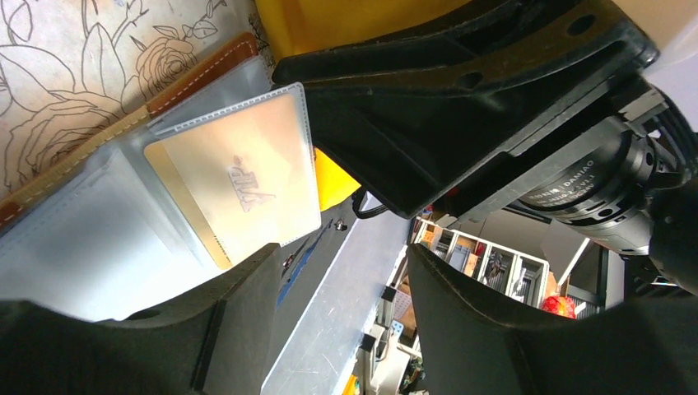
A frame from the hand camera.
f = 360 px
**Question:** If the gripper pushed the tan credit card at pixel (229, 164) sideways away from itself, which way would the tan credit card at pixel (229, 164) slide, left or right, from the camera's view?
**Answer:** left

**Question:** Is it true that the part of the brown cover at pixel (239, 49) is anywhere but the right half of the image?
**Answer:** yes

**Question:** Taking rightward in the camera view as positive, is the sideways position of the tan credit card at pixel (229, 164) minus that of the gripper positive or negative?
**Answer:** negative

